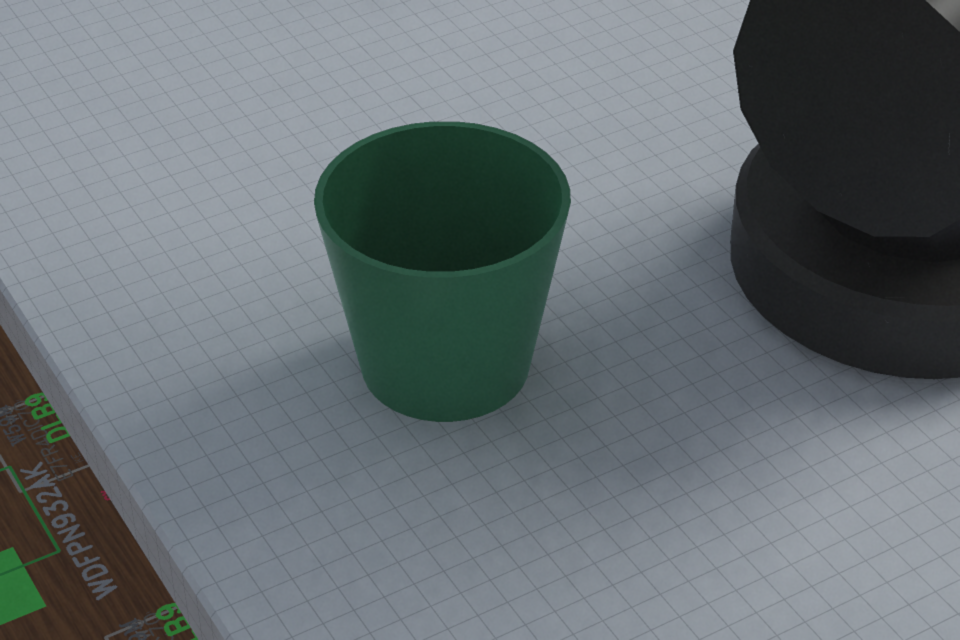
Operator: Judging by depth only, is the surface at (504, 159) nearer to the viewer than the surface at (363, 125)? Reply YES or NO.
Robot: YES
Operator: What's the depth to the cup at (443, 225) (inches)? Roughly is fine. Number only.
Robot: 30
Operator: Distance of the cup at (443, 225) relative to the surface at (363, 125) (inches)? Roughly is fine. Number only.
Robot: 5
